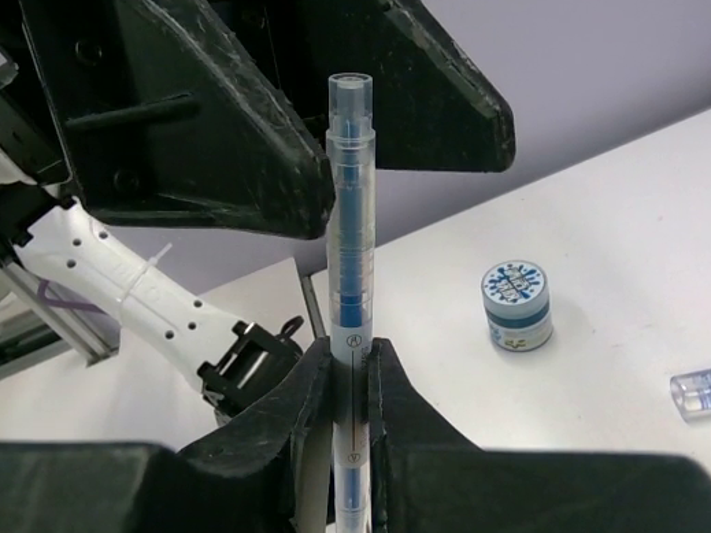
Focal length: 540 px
[request] Judging by depth only, is the surface at (406, 407) nearer to the viewer than the surface at (574, 51)? (yes/no)
[reply] Yes.
[request] How far off is the surface at (710, 67) from whoever took this picture? A rough figure will do. Don't use digits.
[reply] Seven hundred fifty-eight millimetres.
[request] Measure the surface at (710, 67) to the surface at (166, 91), straight line. A rough figure will do. Don't use digits.
[reply] Eight hundred eighty-one millimetres.
[request] Find the distance between the surface at (425, 3) and the camera. A rough figure will do. Don't use digits.
[reply] Six hundred seventeen millimetres.
[request] depth check: the surface at (255, 193) vs the surface at (570, 3), which is farther
[reply] The surface at (570, 3).
[request] For this image, determine the depth of the surface at (166, 91). A rough figure will do. Don't use digits.
[reply] One hundred eighteen millimetres.
[request] Length of the straight line joining the surface at (255, 193) and the surface at (570, 3)? A rough figure will do. Don't use digits.
[reply] Six hundred ninety-seven millimetres.
